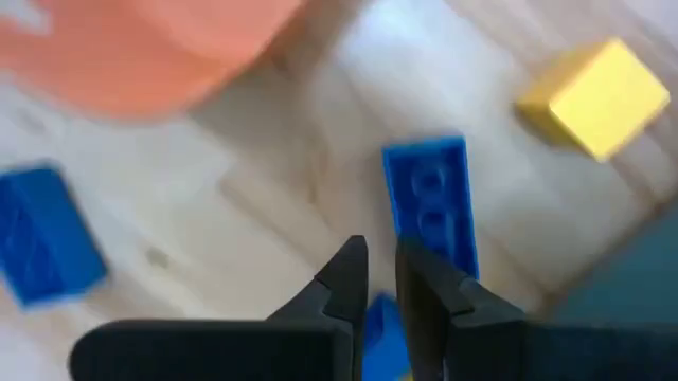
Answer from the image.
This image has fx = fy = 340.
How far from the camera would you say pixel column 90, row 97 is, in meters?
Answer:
approx. 0.078 meters
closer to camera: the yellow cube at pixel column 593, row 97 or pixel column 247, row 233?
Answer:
the yellow cube at pixel column 593, row 97
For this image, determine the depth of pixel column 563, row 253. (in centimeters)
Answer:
approx. 16.7 centimeters
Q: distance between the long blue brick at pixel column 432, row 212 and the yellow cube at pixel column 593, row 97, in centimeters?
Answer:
approx. 6.9 centimeters
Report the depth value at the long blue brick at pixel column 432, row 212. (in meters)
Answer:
approx. 0.142 meters
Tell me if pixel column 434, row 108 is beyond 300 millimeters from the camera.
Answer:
no
